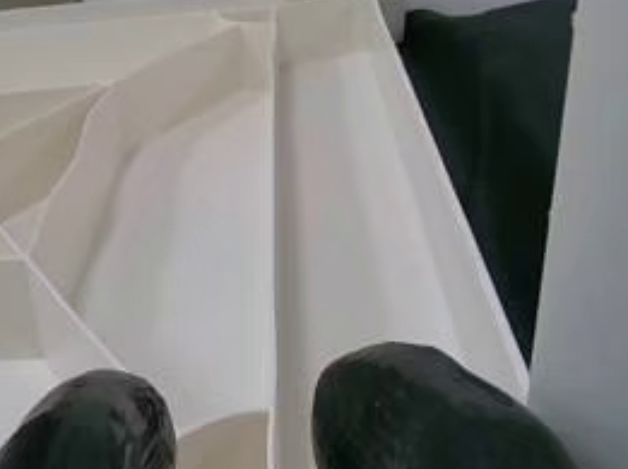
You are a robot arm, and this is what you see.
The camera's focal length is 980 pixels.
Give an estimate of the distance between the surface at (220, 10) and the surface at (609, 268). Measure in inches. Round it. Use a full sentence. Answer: In the real scene, the surface at (220, 10) and the surface at (609, 268) are separated by 17 in, point to point.
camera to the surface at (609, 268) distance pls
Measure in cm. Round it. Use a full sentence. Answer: The surface at (609, 268) lies at roughly 9 cm from the camera.
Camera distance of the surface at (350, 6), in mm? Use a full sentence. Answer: From the viewpoint of this photo, the surface at (350, 6) is 508 mm away.
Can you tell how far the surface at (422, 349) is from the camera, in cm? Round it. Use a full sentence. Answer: The distance between the lens and the surface at (422, 349) is 10 cm.
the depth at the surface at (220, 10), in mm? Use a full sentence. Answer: The surface at (220, 10) is at a depth of 493 mm.
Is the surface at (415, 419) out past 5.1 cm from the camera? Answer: Yes
